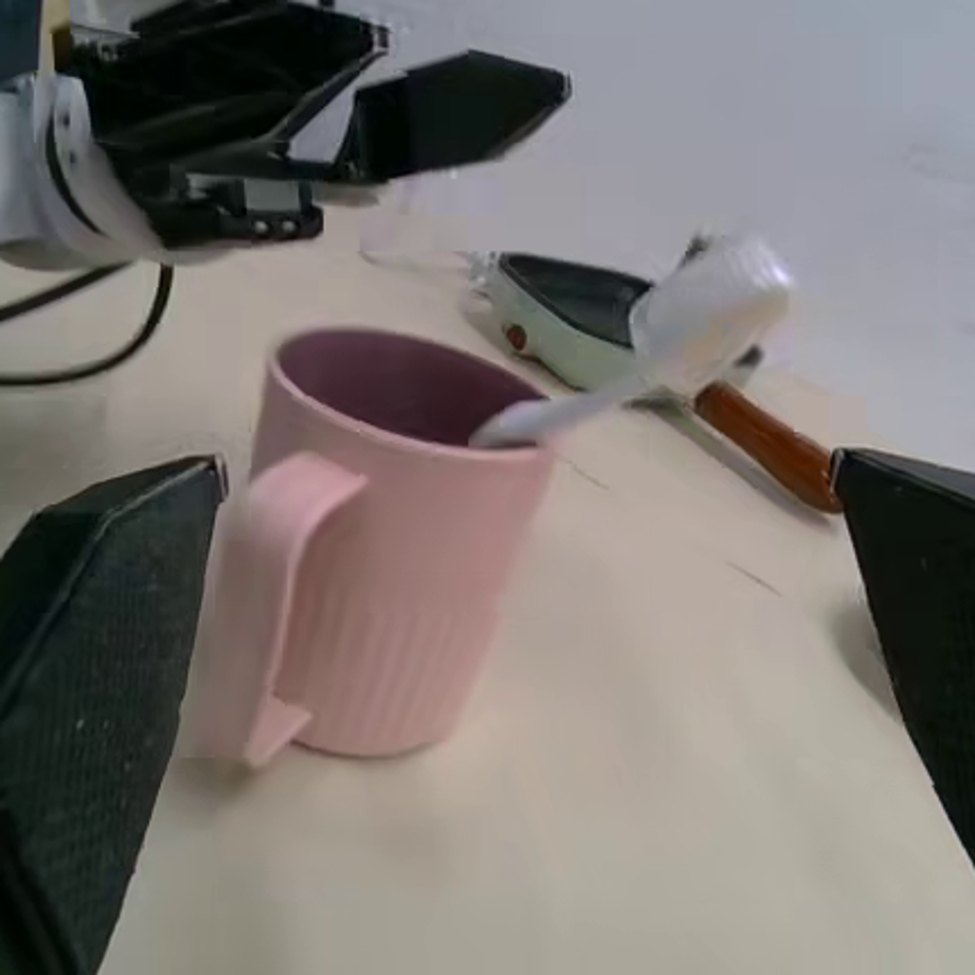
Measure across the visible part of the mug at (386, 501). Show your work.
Actual span ≈ 11.6 cm
Edge pixels: (316, 748), (431, 343)
Apparent span = √((431 - 316)² + (748 - 343)²) = 421 px
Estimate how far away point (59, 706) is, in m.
0.063
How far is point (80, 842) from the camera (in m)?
0.065
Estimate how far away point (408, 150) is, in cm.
24.6
